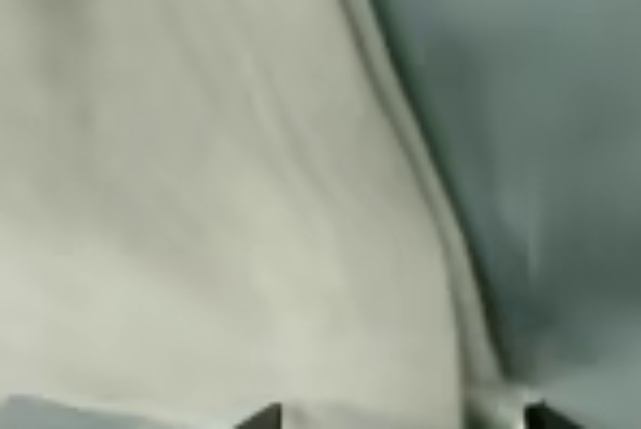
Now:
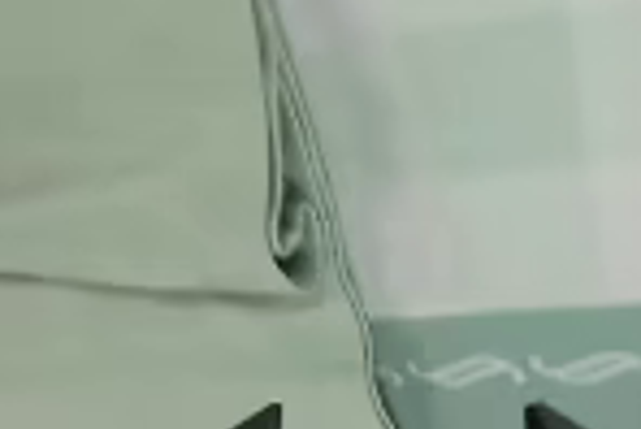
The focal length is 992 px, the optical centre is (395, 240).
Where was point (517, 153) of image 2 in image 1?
out of view
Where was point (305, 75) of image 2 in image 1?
out of view
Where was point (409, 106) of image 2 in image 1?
out of view
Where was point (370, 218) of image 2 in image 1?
out of view
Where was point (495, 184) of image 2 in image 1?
out of view
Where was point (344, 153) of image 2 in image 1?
out of view
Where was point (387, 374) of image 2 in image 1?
out of view
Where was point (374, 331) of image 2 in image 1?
out of view
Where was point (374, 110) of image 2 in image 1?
out of view
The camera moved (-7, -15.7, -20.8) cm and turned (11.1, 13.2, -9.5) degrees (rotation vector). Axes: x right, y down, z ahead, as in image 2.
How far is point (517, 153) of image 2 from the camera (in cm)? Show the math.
In image 1: out of view, so can't triangulate
Depth by eye ~ 28.2 cm
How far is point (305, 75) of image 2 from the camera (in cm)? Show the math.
In image 1: out of view, so can't triangulate
Depth by eye ~ 28.9 cm
